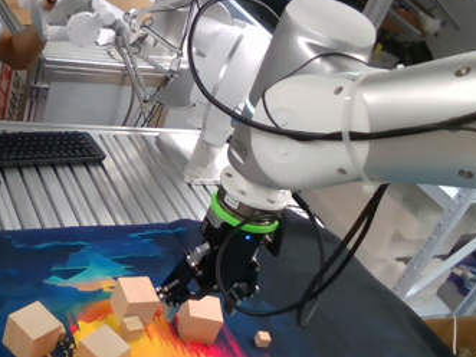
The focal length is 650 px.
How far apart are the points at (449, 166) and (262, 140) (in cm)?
16.2
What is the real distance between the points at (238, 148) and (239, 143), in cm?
0.7
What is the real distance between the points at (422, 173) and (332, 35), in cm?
20.2
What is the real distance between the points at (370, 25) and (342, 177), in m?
0.194
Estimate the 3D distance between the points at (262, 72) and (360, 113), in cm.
22.5
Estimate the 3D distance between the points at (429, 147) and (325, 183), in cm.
10.4
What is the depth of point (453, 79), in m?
0.446
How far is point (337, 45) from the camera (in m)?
0.615
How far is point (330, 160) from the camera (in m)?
0.524
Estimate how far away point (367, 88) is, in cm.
49.8
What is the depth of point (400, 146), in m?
0.476
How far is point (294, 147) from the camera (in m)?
0.544
